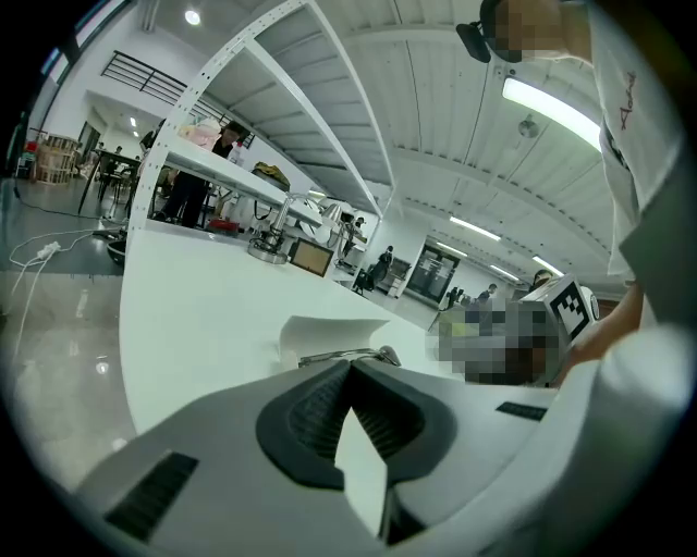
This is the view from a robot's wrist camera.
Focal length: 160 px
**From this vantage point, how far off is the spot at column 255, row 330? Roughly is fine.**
Somewhere near 0.2 m.

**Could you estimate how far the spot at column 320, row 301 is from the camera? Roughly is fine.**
Roughly 0.4 m from the viewpoint.

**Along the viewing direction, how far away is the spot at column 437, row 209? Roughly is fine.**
Looks like 3.7 m.

